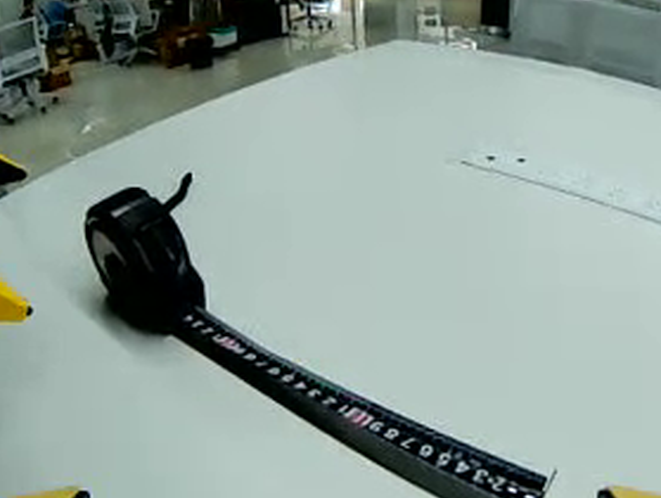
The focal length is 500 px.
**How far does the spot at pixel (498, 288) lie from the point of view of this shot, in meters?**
0.342 m

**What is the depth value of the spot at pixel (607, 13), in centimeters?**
89.3 cm

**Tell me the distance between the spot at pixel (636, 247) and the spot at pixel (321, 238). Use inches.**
10.7 in

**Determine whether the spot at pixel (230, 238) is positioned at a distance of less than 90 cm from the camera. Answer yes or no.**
yes

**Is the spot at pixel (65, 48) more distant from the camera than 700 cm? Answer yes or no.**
no

